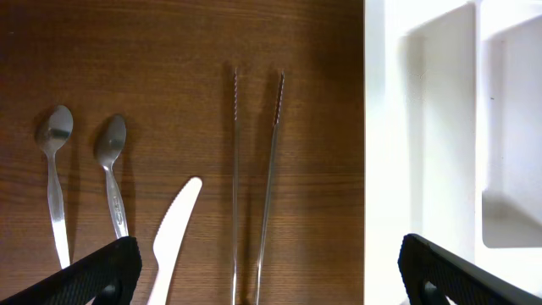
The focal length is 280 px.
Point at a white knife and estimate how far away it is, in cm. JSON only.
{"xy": [170, 234], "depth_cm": 23.8}
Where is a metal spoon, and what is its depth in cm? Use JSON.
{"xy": [110, 143], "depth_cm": 23.3}
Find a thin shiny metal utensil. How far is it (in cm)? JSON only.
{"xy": [281, 85], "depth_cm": 24.8}
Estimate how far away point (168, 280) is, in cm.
23.7
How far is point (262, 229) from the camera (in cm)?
24.5
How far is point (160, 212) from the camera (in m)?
0.238
